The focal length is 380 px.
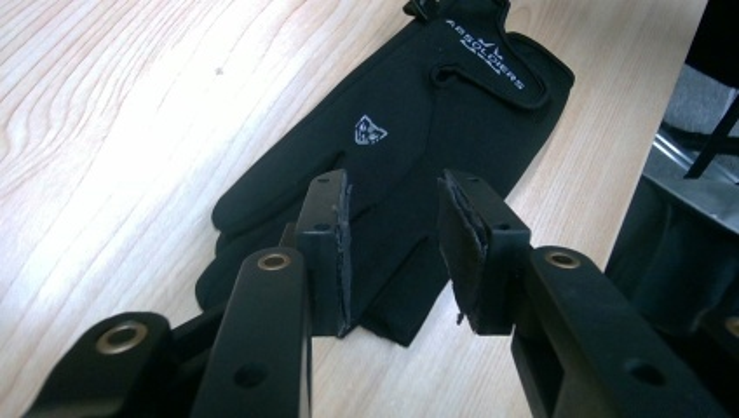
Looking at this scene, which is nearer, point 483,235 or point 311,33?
point 483,235

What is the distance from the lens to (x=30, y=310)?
150 mm

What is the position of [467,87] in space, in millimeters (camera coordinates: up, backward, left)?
(64, -198, -51)

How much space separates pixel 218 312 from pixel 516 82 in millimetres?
190

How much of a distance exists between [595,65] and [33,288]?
331 mm

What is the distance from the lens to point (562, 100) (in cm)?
21.9

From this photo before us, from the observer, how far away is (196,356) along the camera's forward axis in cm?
6.7

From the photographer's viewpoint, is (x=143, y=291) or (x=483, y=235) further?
(x=143, y=291)

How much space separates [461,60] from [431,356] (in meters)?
0.15

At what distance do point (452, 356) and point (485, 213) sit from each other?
121mm

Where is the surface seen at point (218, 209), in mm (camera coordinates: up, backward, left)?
(0, -166, 67)

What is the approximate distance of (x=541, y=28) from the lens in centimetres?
25.1

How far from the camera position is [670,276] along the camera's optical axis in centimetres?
24.6

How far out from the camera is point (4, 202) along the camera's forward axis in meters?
0.16

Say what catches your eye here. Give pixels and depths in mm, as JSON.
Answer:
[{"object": "small white logo", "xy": [370, 131], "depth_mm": 179}]

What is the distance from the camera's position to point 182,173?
0.18 meters

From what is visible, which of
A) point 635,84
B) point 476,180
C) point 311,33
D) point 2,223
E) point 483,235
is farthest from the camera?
point 635,84

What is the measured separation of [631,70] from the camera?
259mm
